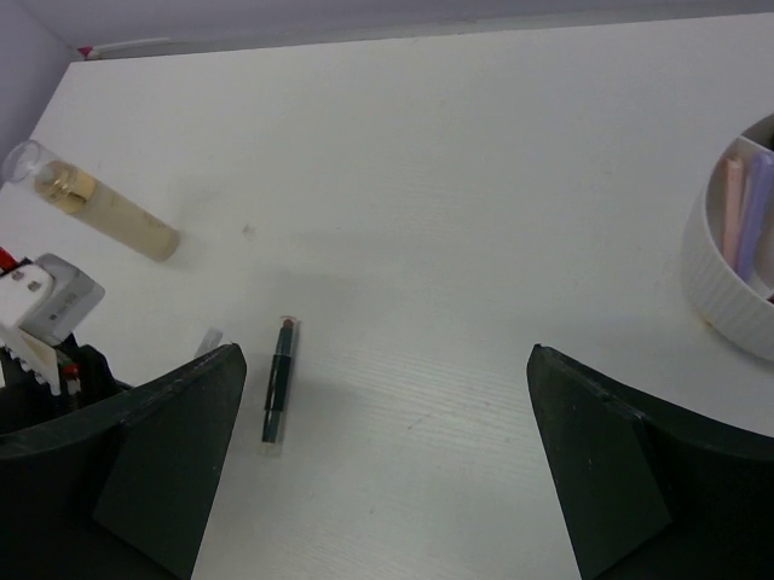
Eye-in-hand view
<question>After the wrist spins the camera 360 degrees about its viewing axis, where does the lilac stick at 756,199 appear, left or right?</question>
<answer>Right</answer>
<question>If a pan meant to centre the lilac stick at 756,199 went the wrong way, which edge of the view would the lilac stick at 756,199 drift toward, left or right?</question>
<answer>Right</answer>
